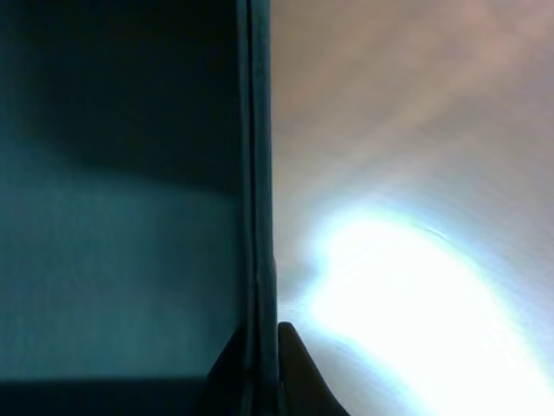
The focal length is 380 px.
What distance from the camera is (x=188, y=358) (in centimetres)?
15.2

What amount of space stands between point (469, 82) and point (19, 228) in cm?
17.1

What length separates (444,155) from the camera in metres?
0.14

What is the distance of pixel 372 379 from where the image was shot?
16.7cm

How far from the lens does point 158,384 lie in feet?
0.50

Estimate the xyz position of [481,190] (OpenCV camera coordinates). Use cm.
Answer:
(7.6, -0.7, 14.1)

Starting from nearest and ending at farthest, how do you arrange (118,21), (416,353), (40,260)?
1. (118,21)
2. (40,260)
3. (416,353)

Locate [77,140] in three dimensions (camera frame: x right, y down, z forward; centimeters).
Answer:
(-7.2, -2.4, 13.2)

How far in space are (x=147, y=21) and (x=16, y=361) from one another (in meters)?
0.14

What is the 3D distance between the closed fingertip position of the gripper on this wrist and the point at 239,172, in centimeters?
6.2

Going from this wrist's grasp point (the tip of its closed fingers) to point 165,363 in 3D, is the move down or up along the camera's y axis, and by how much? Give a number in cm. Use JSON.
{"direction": "down", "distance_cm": 3.0}

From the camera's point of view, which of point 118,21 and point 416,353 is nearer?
point 118,21

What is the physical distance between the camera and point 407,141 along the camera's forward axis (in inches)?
5.25

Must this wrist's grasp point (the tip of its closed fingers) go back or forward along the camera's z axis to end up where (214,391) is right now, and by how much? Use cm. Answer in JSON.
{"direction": "back", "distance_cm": 3.5}

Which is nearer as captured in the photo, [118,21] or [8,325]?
[118,21]

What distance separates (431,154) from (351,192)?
1.22 inches

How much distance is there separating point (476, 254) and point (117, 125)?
0.14 metres

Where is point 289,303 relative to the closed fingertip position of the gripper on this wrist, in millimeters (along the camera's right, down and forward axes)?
(9, 4, 56)

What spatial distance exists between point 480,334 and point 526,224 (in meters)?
0.05

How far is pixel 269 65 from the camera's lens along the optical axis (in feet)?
0.40

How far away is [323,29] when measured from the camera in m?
0.12

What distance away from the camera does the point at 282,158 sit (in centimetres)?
13.3

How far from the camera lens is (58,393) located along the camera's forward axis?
0.499 ft

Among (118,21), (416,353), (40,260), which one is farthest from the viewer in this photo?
(416,353)

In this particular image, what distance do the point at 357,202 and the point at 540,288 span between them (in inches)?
3.49

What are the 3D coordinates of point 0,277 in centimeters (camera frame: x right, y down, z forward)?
(-10.7, 2.7, 14.0)

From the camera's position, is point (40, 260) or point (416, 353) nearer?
point (40, 260)
